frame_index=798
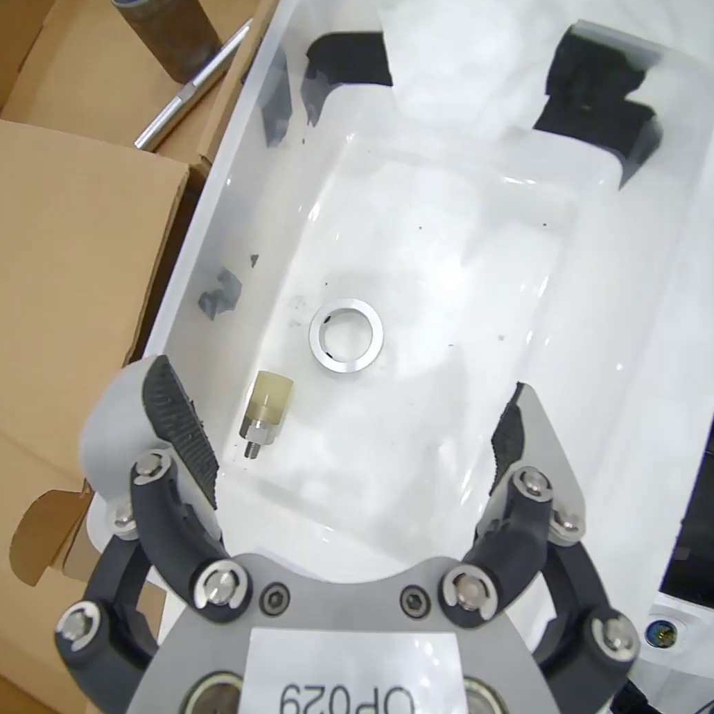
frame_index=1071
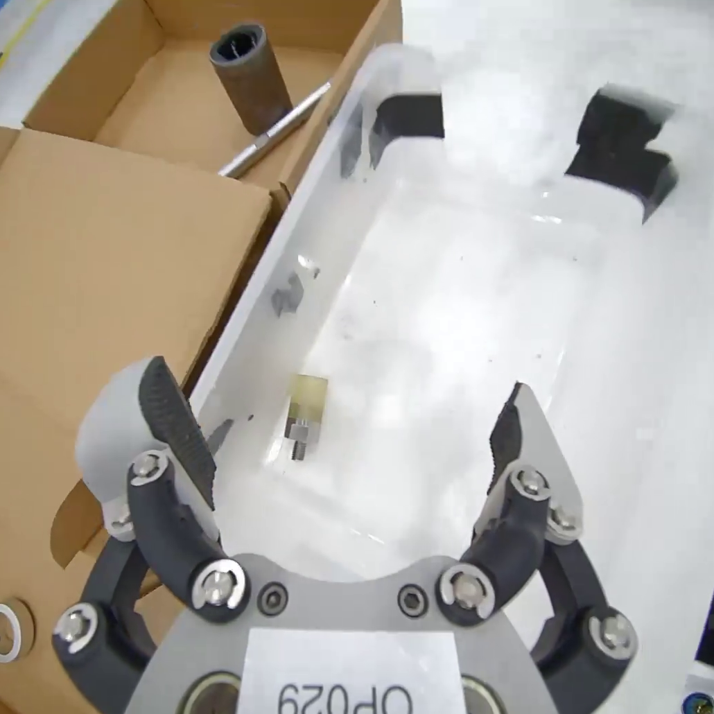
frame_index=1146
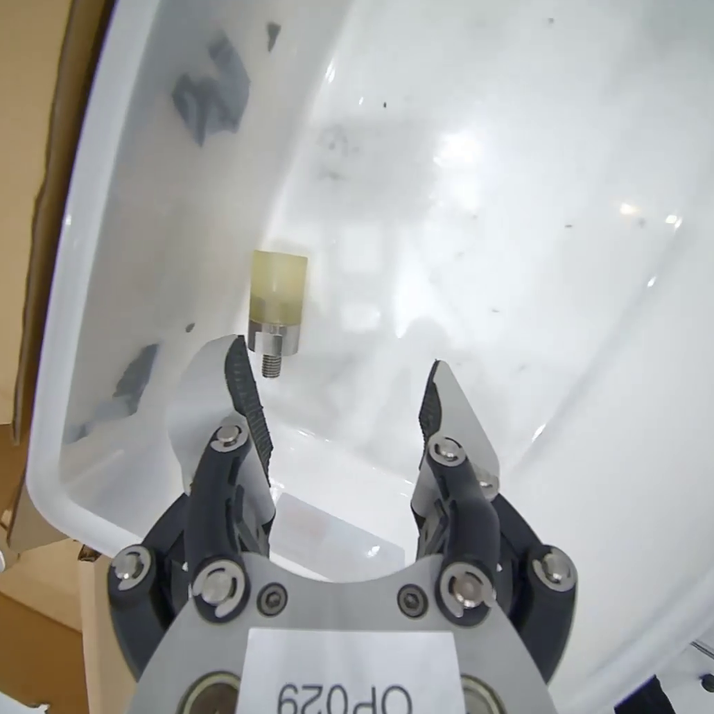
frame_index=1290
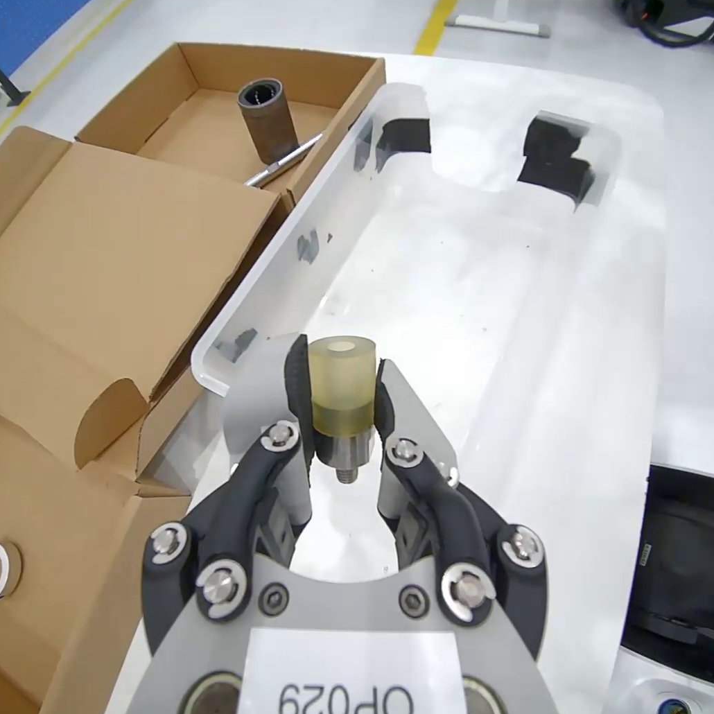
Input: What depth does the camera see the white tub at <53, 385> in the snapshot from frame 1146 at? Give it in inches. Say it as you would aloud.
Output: Three inches
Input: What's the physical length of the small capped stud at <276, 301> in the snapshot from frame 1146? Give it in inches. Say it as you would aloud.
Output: Two inches
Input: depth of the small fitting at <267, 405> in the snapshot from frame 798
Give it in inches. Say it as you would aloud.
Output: Nine inches
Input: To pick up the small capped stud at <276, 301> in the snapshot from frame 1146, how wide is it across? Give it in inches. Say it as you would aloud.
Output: One inch
